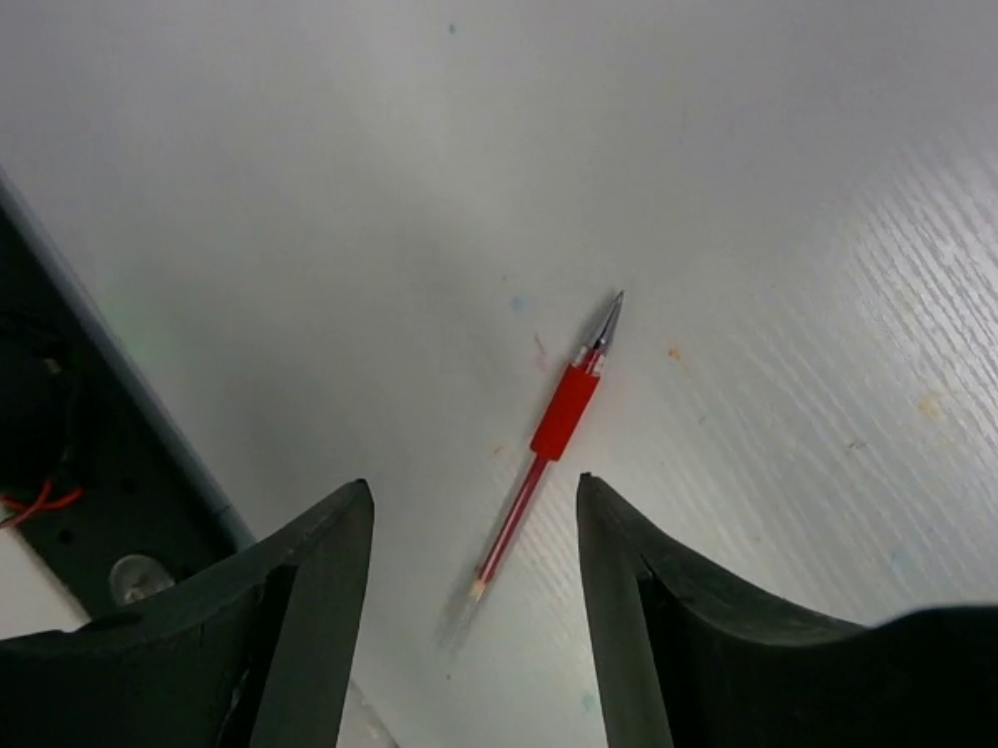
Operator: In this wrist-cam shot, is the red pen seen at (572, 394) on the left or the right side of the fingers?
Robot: right
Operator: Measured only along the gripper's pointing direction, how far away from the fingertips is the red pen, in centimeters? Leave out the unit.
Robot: 5.1
